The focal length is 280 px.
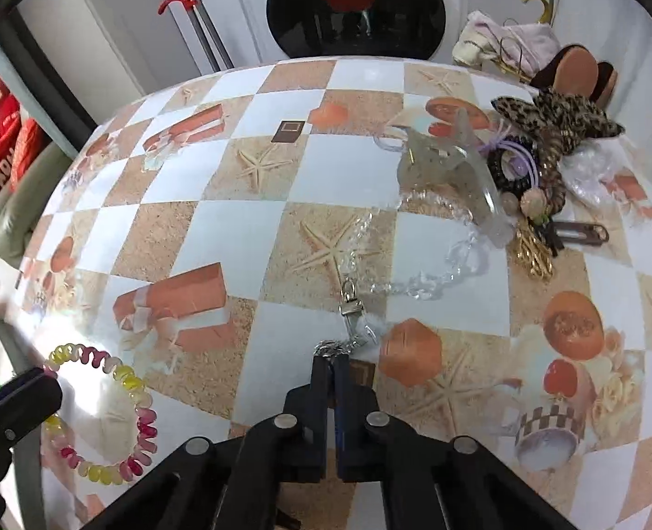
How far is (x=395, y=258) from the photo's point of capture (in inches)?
5.70

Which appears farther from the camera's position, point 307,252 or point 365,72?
point 365,72

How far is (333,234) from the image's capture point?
0.510 feet

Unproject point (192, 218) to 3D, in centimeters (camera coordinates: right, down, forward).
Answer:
(-9.0, -3.3, 17.7)

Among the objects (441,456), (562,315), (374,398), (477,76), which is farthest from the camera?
(477,76)

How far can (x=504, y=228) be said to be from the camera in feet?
0.415

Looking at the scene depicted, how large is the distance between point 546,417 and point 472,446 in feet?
0.278

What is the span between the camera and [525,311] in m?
0.122

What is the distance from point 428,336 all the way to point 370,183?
0.095 metres

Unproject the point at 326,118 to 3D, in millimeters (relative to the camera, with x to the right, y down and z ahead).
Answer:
(0, -113, 198)

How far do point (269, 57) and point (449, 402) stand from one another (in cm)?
99.0

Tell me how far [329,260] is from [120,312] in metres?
0.146

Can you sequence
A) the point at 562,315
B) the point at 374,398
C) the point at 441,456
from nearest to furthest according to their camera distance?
the point at 441,456 → the point at 374,398 → the point at 562,315

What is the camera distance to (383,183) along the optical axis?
0.545 feet

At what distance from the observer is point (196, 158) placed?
0.670 ft

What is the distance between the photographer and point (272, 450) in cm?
6.2

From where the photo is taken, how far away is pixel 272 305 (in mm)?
143

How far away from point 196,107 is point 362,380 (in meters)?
0.291

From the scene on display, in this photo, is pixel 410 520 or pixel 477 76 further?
pixel 477 76

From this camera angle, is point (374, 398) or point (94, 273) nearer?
point (374, 398)

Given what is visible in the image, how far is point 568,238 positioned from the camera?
0.134m

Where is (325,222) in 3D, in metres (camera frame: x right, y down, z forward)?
(0.000, -0.024, 0.160)

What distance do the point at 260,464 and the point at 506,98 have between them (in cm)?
27.2
